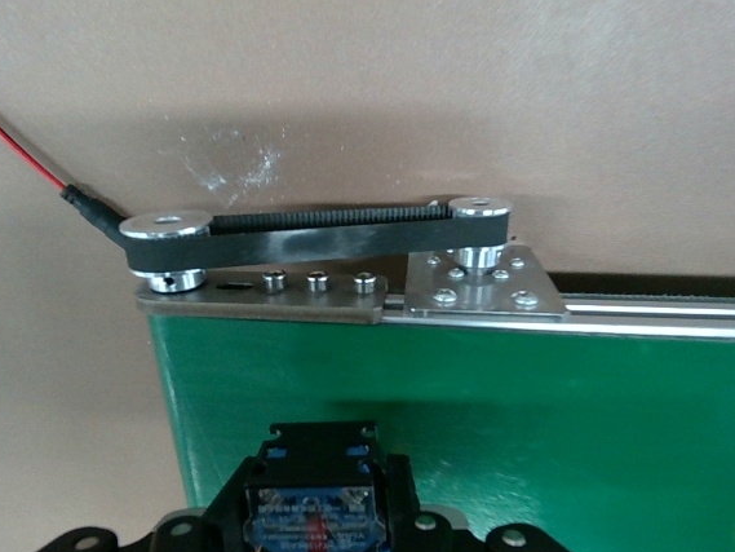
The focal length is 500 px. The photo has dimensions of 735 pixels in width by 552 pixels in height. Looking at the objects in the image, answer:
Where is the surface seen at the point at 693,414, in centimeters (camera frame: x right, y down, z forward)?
(10.1, 4.3, 15.4)

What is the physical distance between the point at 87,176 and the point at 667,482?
25.1cm

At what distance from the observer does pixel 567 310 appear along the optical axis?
15.0 centimetres

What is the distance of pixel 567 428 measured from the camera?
0.160 m

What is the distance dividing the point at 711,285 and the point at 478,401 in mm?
122

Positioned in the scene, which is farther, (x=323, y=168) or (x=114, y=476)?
(x=114, y=476)

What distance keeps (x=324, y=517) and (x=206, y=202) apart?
0.466ft

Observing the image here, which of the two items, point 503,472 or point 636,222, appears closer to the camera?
point 503,472

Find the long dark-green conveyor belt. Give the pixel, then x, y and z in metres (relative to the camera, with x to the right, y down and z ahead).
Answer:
(519, 405), at (0.048, 0.041, 0.158)

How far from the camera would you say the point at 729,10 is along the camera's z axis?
0.568 feet

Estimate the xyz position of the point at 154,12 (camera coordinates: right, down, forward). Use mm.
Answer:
(-80, -98, 187)

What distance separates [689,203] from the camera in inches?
7.75

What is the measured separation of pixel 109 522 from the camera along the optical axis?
293 mm

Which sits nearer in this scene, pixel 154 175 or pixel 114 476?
pixel 154 175

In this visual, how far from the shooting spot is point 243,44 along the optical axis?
189 mm

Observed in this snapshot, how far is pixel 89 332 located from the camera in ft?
0.796

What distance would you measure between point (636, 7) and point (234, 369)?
0.183 meters

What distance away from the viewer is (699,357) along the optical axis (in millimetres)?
147
